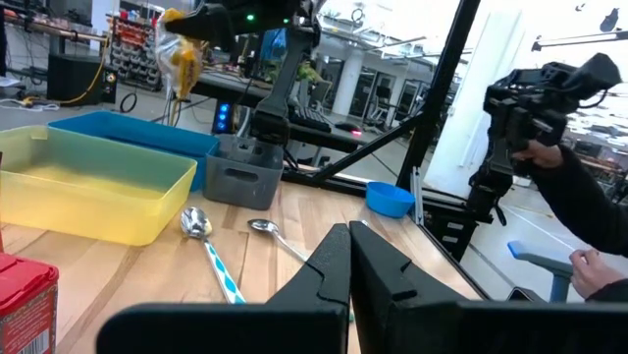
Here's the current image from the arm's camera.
The camera's distance to the surface at <549, 49> comes out to 10.2ft.
Along the camera's viewing axis, the surface at <26, 32> is 11.7ft out.
Of the two, the surface at <252, 242> and the surface at <129, 105>, the farther is the surface at <129, 105>.
The surface at <208, 249> lies at a distance from the surface at <122, 161> of about 0.8ft.
The surface at <78, 37> and the surface at <122, 161> differ in depth, and the closer of them is the surface at <122, 161>.
Taking depth into account, the surface at <129, 105> and the surface at <252, 242> are 14.3ft apart.
Looking through the camera, the surface at <208, 249> is about 1.3ft away.
